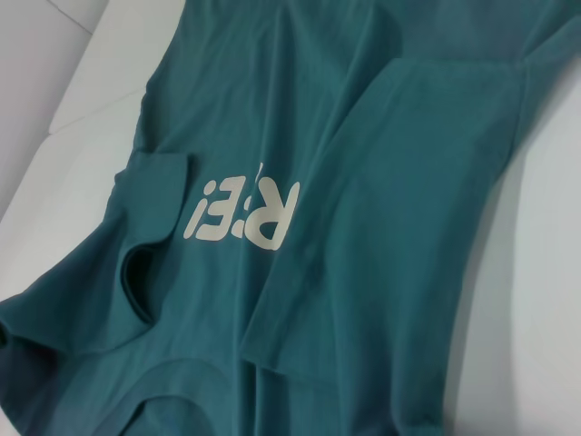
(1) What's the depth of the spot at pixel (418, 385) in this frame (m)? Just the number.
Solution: 0.239
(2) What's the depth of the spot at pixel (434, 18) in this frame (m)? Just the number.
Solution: 0.339
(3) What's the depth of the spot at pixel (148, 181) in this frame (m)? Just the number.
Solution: 0.503
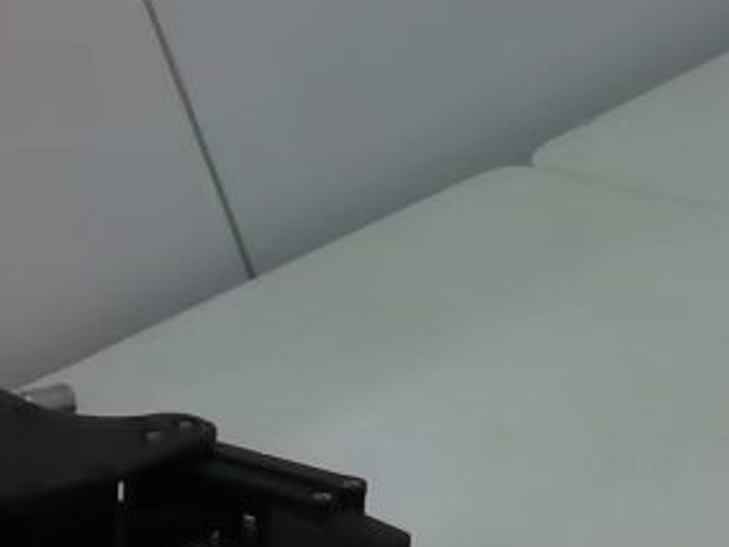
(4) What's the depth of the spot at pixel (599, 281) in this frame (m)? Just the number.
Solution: 0.740
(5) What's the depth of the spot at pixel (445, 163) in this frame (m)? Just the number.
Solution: 0.990
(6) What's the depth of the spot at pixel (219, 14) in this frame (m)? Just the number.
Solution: 0.906
